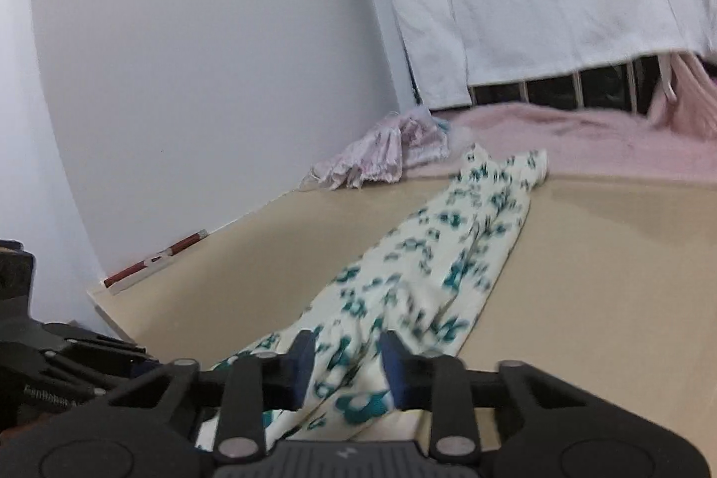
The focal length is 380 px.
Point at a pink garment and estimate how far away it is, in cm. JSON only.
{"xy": [406, 140], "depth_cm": 65.4}
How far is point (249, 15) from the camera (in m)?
0.64
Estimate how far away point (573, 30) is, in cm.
56.0
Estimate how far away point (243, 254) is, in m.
0.50
